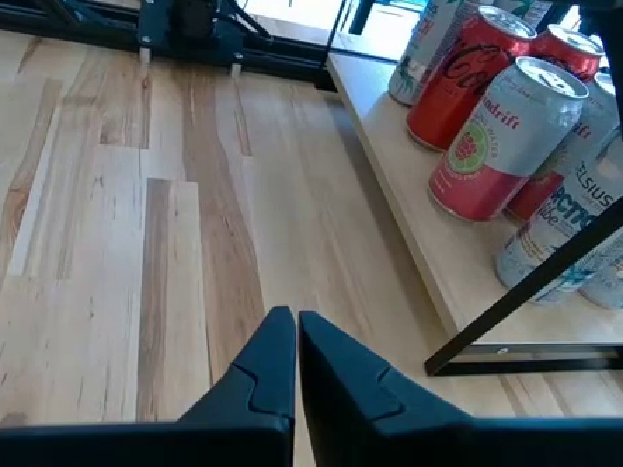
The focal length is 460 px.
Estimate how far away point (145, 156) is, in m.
0.41
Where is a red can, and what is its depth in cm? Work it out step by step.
Pixel: (564, 46)
Edge pixels: (539, 35), (598, 65)
Size in pixels = √((598 - 539)² + (65 - 35)²) = 66 px
True size ≈ 5.7 cm
Distance from the camera = focal length × true size / size in pixels = 460 × 5.7 / 66 = 39.7 cm
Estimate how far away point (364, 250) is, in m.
0.41
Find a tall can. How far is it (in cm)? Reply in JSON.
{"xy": [417, 66], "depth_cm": 47.4}
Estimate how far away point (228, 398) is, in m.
0.06
